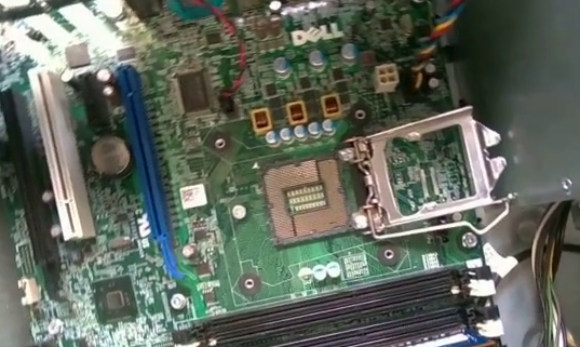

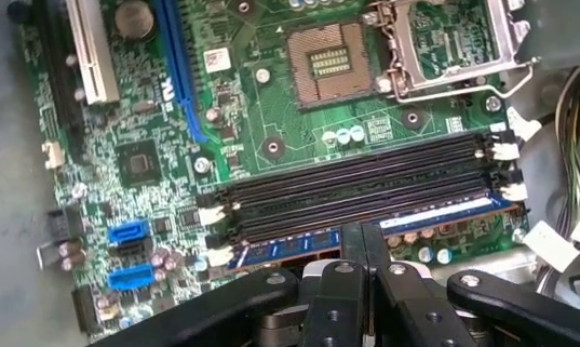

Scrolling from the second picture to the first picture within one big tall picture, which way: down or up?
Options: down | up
up
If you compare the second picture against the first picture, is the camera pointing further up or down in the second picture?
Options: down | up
down
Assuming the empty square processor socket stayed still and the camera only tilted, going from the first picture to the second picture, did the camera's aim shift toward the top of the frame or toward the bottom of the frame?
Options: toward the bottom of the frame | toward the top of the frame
toward the bottom of the frame
